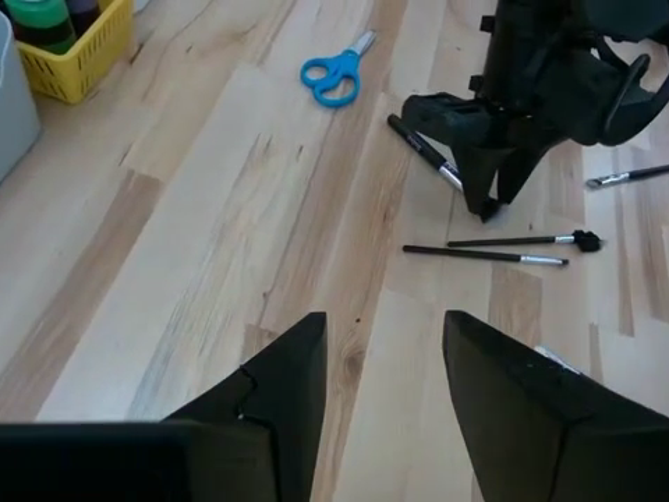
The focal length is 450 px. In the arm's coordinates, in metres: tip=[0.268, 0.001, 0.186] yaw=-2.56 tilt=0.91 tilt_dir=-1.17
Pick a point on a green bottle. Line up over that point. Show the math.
Green bottle: pixel (43, 32)
Spot straight below the gripper: (298, 451)
Gap right in the picture ≈ -0.193 m
Gap up in the picture ≈ 0.240 m
Picture right, in the arm's axes = (cos(yaw), sin(yaw)) = (cos(-2.56), sin(-2.56)) = (-0.836, -0.549)
Picture up, in the arm's axes = (-sin(yaw), cos(yaw)) = (0.549, -0.836)
Move = gap right * picture right + gap up * picture up = -0.193 * (-0.836, -0.549) + 0.240 * (0.549, -0.836) = (0.293, -0.095) m
Target = tip + move = (0.268, 0.001) + (0.293, -0.095) = (0.561, -0.094) m
Length of the move = sqrt(0.293^2 + (-0.095)^2) = 0.308 m
Lined up before the move (within 0.02 m)? 0.308 >= 0.02, so no
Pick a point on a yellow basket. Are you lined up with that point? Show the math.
Yellow basket: pixel (64, 75)
Spot straight below the gripper: (298, 451)
Gap right in the picture ≈ -0.185 m
Gap up in the picture ≈ 0.230 m
Picture right, in the arm's axes = (cos(yaw), sin(yaw)) = (cos(-2.56), sin(-2.56)) = (-0.836, -0.549)
Picture up, in the arm's axes = (-sin(yaw), cos(yaw)) = (0.549, -0.836)
Move = gap right * picture right + gap up * picture up = -0.185 * (-0.836, -0.549) + 0.230 * (0.549, -0.836) = (0.281, -0.091) m
Target = tip + move = (0.268, 0.001) + (0.281, -0.091) = (0.549, -0.090) m
Length of the move = sqrt(0.281^2 + (-0.091)^2) = 0.295 m
Lined up (within 0.02 m)? 0.295 >= 0.02, so no
